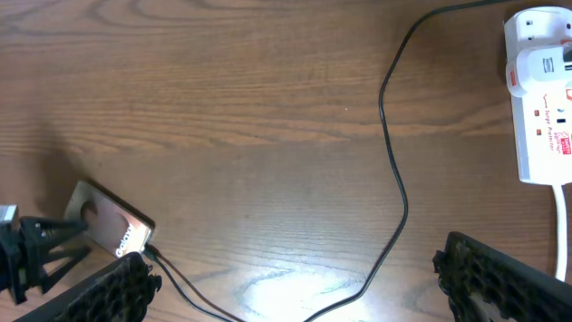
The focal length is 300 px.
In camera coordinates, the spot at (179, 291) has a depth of 446mm.
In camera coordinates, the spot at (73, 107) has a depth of 514mm.
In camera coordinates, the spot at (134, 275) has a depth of 87mm.
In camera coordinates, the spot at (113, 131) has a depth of 492mm.
